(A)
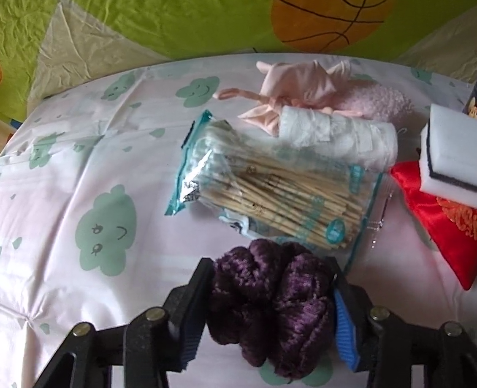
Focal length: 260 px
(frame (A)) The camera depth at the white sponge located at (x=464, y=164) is 9.2 cm.
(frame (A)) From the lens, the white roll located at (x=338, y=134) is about 14.6 cm away.
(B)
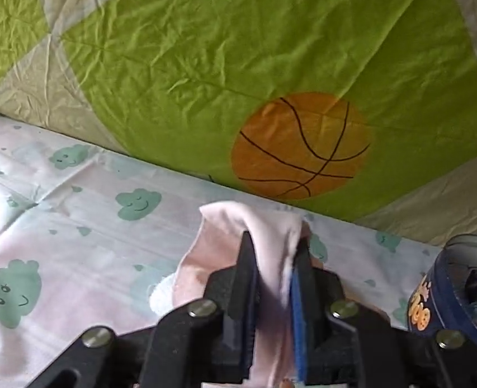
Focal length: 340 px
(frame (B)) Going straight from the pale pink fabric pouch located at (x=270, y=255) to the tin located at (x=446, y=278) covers 21.7 cm.
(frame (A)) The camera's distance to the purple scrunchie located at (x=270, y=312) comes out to 9.2 cm.
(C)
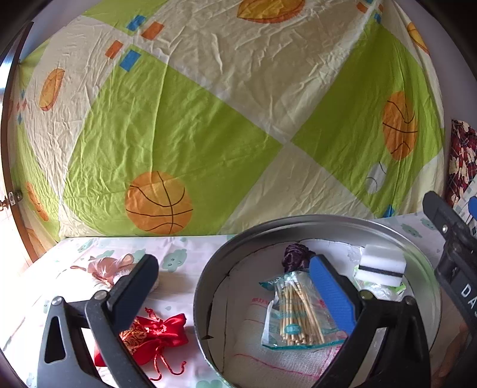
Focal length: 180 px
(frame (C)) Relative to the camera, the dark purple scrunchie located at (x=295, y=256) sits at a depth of 22.0 cm.
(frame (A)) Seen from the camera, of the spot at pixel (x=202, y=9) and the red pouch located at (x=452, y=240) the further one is the spot at pixel (x=202, y=9).
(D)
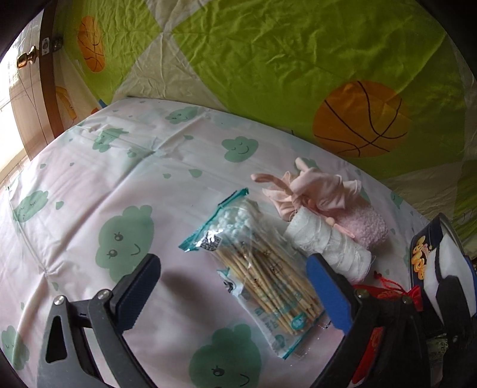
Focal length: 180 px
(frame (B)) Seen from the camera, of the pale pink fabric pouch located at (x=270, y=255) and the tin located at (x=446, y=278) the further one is the tin.
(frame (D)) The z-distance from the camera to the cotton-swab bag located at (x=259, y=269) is 10.7 cm.
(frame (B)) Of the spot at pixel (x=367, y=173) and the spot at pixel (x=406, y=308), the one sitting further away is the spot at pixel (x=367, y=173).
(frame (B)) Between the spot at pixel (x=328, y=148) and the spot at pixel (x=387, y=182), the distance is 9.7 cm.
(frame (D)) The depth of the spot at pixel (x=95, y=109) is 36.1 cm.
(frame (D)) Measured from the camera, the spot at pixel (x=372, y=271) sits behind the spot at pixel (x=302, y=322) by 4.8 cm.
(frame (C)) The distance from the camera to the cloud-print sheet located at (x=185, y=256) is 32.1 cm.
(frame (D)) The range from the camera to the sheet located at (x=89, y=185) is 14.6 cm.
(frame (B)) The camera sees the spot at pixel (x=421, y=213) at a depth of 42.2 cm.
